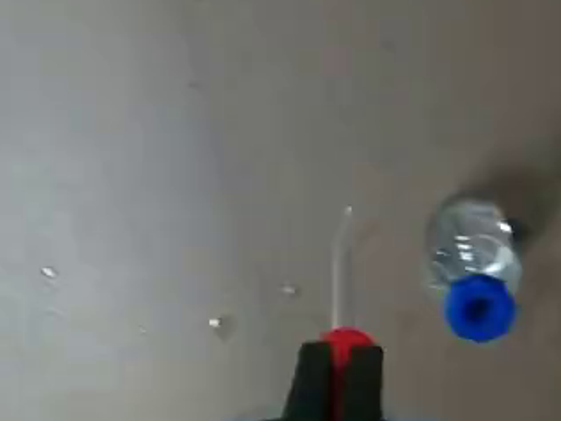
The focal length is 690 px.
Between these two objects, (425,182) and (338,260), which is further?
(338,260)

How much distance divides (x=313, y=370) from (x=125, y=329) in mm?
394

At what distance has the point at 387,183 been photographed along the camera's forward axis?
1.462 ft

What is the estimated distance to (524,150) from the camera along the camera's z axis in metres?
0.42

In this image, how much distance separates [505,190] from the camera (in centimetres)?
43.4

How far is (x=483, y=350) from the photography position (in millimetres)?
476

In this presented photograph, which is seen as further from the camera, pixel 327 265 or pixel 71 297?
pixel 71 297

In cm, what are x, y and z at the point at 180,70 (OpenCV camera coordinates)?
(-6.3, -8.9, 44.2)

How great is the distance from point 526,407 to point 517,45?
0.848 ft

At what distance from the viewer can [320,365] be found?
0.458 feet

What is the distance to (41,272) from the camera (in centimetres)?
50.6

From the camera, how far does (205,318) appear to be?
0.50 metres

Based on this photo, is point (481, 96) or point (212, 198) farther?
point (212, 198)

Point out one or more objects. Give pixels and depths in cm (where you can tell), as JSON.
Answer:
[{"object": "red dropper", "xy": [343, 320]}, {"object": "dropper bottle", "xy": [474, 262], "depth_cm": 36.9}]

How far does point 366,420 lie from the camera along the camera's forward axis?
0.12 metres

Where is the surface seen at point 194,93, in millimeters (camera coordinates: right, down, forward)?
(-54, -75, 446)

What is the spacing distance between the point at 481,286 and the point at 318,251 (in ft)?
0.48

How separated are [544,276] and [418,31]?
18.6 cm
